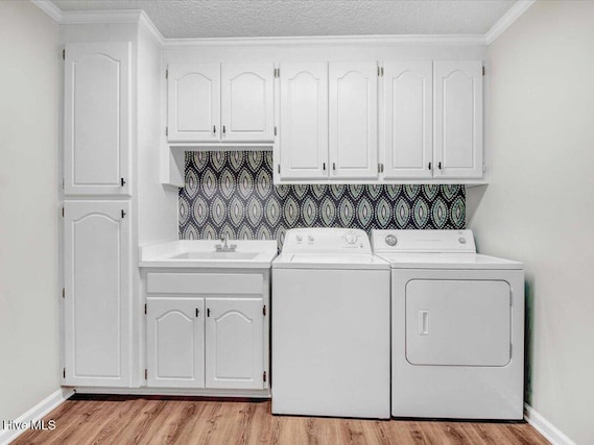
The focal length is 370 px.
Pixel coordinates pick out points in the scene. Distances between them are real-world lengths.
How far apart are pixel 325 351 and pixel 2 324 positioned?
1.61 m

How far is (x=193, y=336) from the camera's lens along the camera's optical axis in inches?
84.9

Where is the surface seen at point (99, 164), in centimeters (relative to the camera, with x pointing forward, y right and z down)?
(215, -116, -34)

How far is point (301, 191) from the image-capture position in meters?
2.75

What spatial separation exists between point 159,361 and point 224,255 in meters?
0.81

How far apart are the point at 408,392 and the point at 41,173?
7.70 feet

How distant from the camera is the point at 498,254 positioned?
231cm

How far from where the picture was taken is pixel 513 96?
2156mm

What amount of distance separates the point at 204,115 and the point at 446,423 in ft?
7.64

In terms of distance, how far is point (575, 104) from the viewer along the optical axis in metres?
1.68

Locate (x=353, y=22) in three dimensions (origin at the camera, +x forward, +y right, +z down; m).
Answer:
(2.24, 0.34, -1.22)

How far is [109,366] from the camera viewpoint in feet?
7.10

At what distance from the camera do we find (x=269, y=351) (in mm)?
2253

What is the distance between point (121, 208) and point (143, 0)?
1.17m

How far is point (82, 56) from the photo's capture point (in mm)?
2155

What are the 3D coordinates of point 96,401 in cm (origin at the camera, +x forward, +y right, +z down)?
(219, -120, 107)

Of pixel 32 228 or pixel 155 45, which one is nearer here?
pixel 32 228

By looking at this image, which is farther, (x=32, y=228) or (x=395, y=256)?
(x=395, y=256)

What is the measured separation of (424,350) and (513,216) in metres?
0.95

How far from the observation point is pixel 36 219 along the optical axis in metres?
1.98
